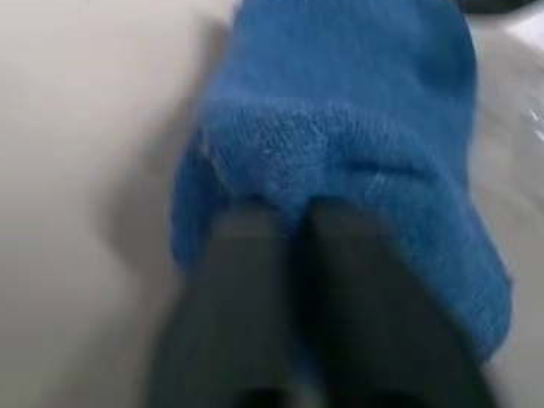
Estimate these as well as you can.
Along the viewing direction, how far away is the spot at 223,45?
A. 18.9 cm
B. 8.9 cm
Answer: A
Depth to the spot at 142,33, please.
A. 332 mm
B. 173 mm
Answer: B
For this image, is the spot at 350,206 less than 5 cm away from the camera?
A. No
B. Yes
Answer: A
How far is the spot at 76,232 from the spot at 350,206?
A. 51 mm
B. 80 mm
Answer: A
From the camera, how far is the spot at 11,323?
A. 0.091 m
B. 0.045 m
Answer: A
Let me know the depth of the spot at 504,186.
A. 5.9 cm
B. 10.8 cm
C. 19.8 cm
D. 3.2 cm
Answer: C
